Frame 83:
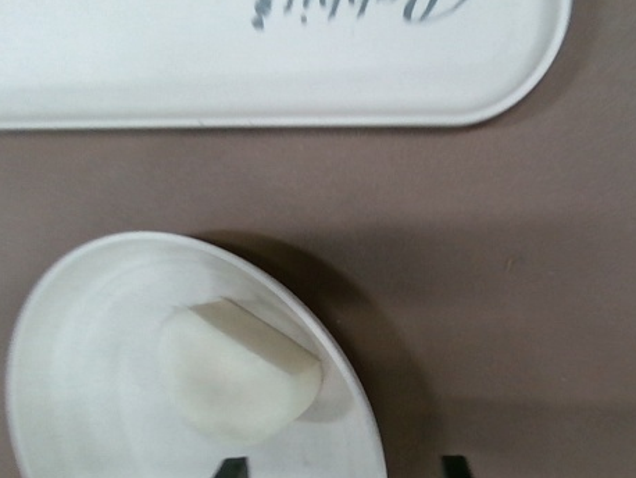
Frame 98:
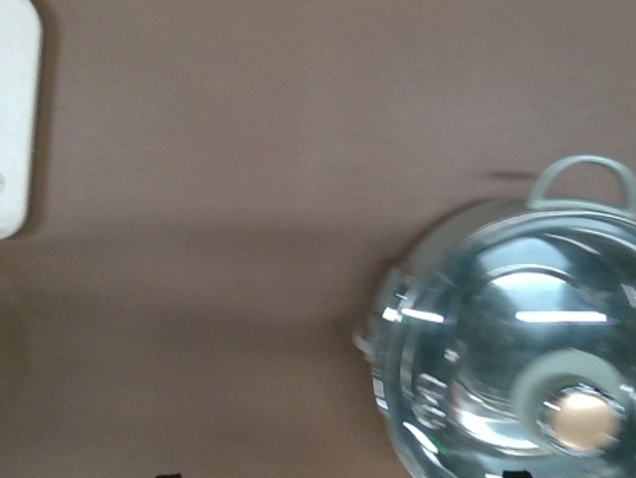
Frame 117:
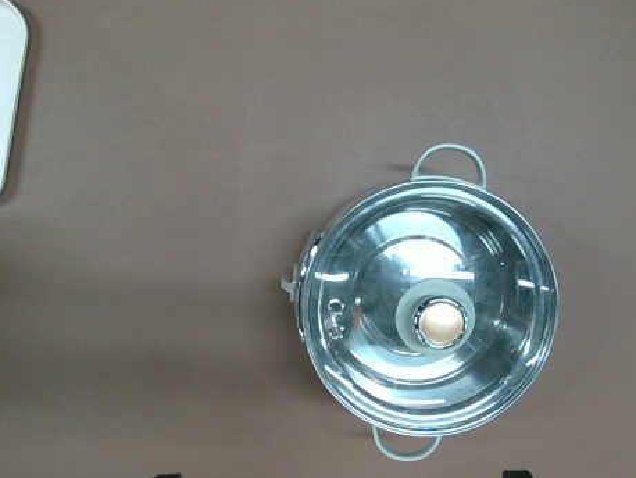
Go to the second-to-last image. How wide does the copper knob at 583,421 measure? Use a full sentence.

The estimated width of the copper knob at 583,421 is 39 millimeters.

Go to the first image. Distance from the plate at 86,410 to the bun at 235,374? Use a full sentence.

The actual distance between the bun at 235,374 and the plate at 86,410 is close to 100 millimeters.

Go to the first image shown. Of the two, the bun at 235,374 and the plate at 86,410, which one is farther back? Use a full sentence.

Of the two, the bun at 235,374 and the plate at 86,410, the farther is the plate.

